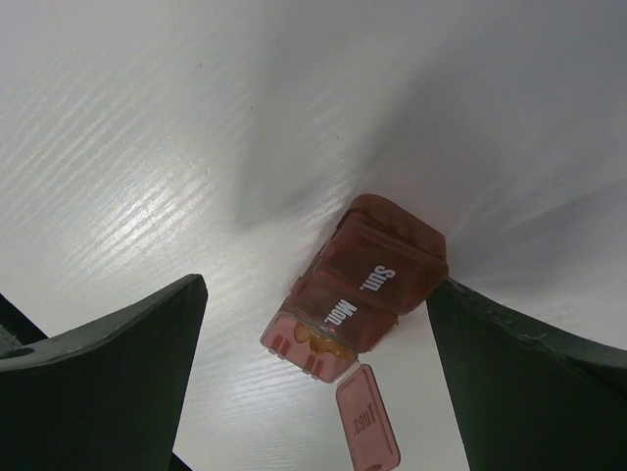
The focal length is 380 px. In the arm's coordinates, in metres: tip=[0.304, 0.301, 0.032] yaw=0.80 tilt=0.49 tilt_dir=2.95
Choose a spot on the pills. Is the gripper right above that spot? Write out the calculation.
Pills: at (325, 343)
Going straight down, the gripper lands at: (314, 281)
Gap right in the image ≈ 0.005 m
Gap up in the image ≈ -0.028 m
Image right, in the arm's axes = (cos(yaw), sin(yaw)) = (cos(0.80), sin(0.80)) = (0.697, 0.717)
Image up, in the arm's axes = (-sin(yaw), cos(yaw)) = (-0.717, 0.697)
Move = gap right × image right + gap up × image up = 0.005 × (0.697, 0.717) + (-0.028) × (-0.717, 0.697) = (0.024, -0.016) m
Goal = tip + move = (0.304, 0.301) + (0.024, -0.016) = (0.328, 0.285) m
Distance to move = √(0.024² + (-0.016)²) = 0.029 m
Lined up (within 0.02 m)? 0.029 ≥ 0.02, so no
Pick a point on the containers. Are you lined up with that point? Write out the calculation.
Containers: at (381, 270)
Going straight down, the gripper lands at: (314, 281)
Gap right in the image ≈ 0.026 m
Gap up in the image ≈ 0.017 m
Image right, in the arm's axes = (cos(yaw), sin(yaw)) = (cos(0.80), sin(0.80)) = (0.697, 0.717)
Image up, in the arm's axes = (-sin(yaw), cos(yaw)) = (-0.717, 0.697)
Move = gap right × image right + gap up × image up = 0.026 × (0.697, 0.717) + 0.017 × (-0.717, 0.697) = (0.006, 0.030) m
Goal = tip + move = (0.304, 0.301) + (0.006, 0.030) = (0.310, 0.331) m
Distance to move = √(0.006² + 0.030²) = 0.031 m
Lined up (within 0.02 m)? 0.031 ≥ 0.02, so no
